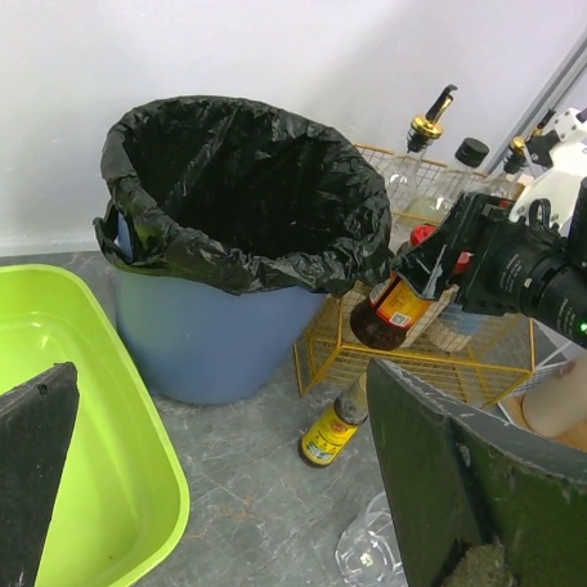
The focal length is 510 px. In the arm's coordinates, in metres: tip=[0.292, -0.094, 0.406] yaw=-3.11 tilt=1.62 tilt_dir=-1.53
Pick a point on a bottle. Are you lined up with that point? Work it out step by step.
Bottle: at (344, 417)
Spot straight below the gripper: below the image
Offset right in the image ≈ 0.188 m
Offset up in the image ≈ 0.179 m
Image right, in the arm's axes = (cos(yaw), sin(yaw)) = (cos(-3.11), sin(-3.11)) = (-1.000, -0.032)
Image up, in the arm's axes = (-sin(yaw), cos(yaw)) = (0.032, -1.000)
Move = offset right · image right + offset up · image up = 0.188 · (-1.000, -0.032) + 0.179 · (0.032, -1.000) = (-0.182, -0.185) m
Goal = tip + move = (0.292, -0.094) + (-0.182, -0.185) = (0.110, -0.279) m
Length of the move = √((-0.182)² + (-0.185)²) = 0.260 m
Lined up (within 0.02 m)? 0.260 ≥ 0.02, so no
